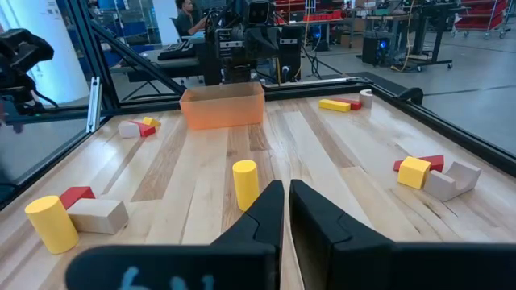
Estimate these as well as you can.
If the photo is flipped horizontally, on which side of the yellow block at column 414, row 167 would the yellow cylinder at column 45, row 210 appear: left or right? right
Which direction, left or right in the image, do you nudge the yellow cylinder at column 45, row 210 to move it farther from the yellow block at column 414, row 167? left
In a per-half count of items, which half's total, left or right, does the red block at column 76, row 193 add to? left
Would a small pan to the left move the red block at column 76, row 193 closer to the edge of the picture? no
